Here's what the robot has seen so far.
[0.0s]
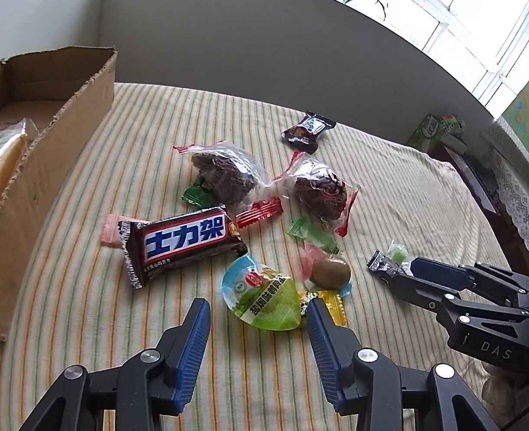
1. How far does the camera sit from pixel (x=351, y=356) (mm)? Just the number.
76
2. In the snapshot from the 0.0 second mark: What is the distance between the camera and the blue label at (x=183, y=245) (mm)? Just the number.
149
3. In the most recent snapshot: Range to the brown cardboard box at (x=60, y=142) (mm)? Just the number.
134
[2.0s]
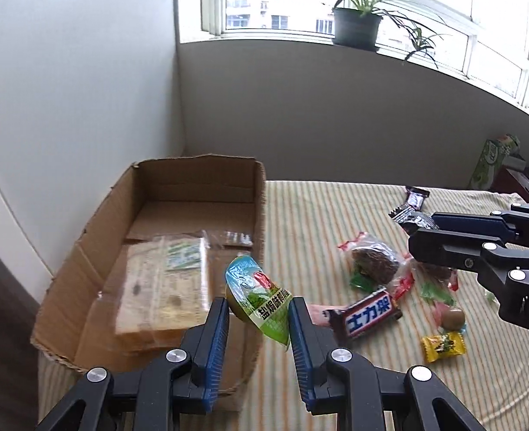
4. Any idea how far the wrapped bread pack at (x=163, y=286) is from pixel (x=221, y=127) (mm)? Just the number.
638
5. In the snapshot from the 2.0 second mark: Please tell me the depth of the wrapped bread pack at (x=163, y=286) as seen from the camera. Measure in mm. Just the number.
198
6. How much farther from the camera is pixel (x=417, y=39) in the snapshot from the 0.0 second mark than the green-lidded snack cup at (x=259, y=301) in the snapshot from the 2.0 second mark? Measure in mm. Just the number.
1129
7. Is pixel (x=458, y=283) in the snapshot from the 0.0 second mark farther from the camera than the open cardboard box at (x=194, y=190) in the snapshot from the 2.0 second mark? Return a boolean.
False
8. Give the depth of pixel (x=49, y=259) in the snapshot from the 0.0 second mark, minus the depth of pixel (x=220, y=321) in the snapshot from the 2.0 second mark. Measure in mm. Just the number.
29
